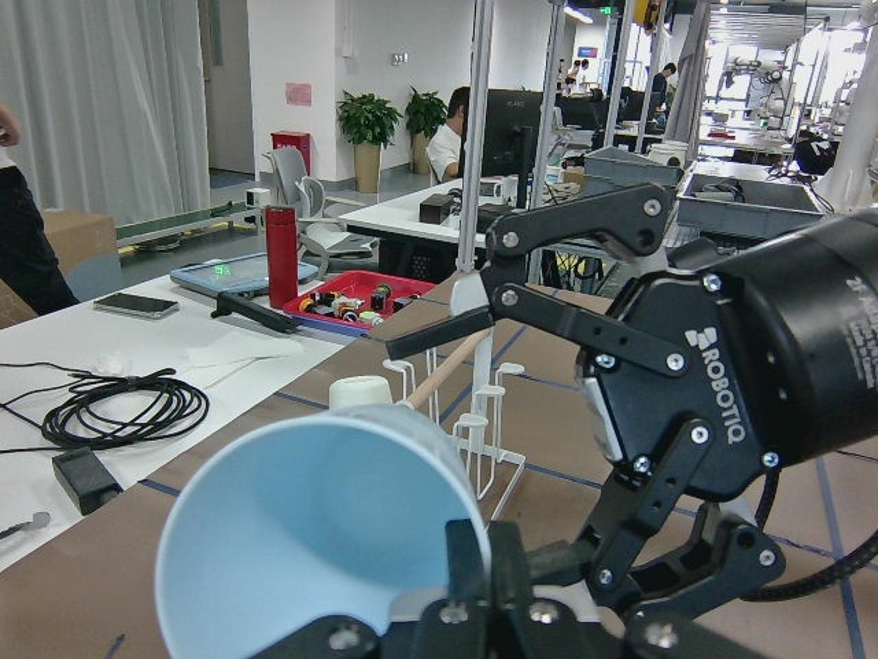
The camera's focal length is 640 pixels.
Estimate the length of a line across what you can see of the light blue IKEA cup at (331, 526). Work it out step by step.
True span ≈ 7.4 cm
Edge pixels: (157, 558), (474, 501)
Span in the image = √((474 - 157)² + (558 - 501)²) = 322 px
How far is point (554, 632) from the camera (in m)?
0.11
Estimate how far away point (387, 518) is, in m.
0.21
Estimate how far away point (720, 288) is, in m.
0.21
